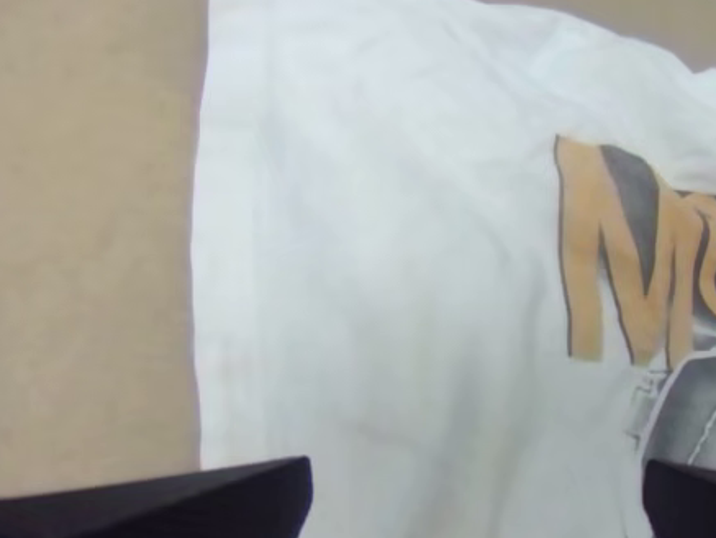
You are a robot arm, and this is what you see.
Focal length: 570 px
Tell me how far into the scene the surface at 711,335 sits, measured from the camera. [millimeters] Roughly 234 mm from the viewpoint.
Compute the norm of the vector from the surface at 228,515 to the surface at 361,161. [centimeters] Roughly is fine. They're about 18 cm apart.
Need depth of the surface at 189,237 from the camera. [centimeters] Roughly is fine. Looks like 23 cm.
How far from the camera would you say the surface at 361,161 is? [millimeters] That's 238 mm.
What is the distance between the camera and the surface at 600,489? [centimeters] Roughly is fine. 21 cm, roughly.
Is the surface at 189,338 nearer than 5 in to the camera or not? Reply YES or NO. NO
